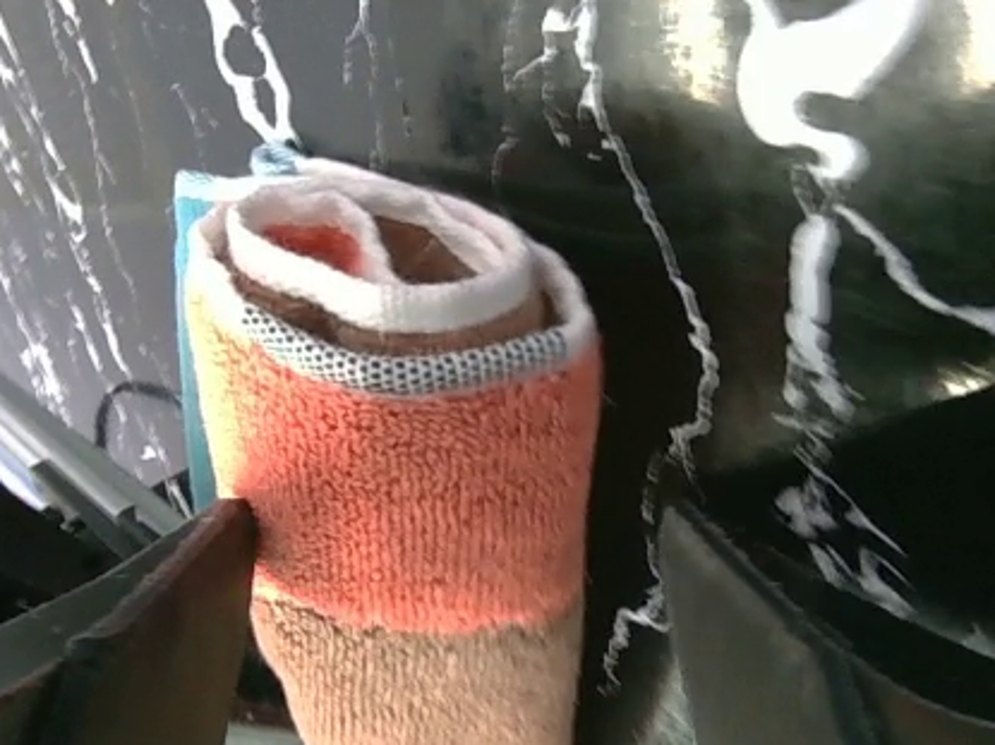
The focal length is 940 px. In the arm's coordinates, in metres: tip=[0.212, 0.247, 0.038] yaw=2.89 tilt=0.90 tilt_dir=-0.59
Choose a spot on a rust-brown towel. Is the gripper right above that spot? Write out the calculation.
Rust-brown towel: pixel (396, 353)
Going straight down, the gripper lands at: (456, 522)
Gap right in the picture ≈ 0.000 m
Gap up in the picture ≈ 0.036 m
Picture right, in the arm's axes = (cos(yaw), sin(yaw)) = (cos(2.89), sin(2.89)) = (-0.969, 0.249)
Picture up, in the arm's axes = (-sin(yaw), cos(yaw)) = (-0.249, -0.969)
Move = gap right × picture right + gap up × picture up = 0.000 × (-0.969, 0.249) + 0.036 × (-0.249, -0.969) = (-0.009, -0.035) m
Target = tip + move = (0.212, 0.247) + (-0.009, -0.035) = (0.203, 0.212) m
Length of the move = √((-0.009)² + (-0.035)²) = 0.036 m
Lined up (within 0.02 m)? 0.036 ≥ 0.02, so no
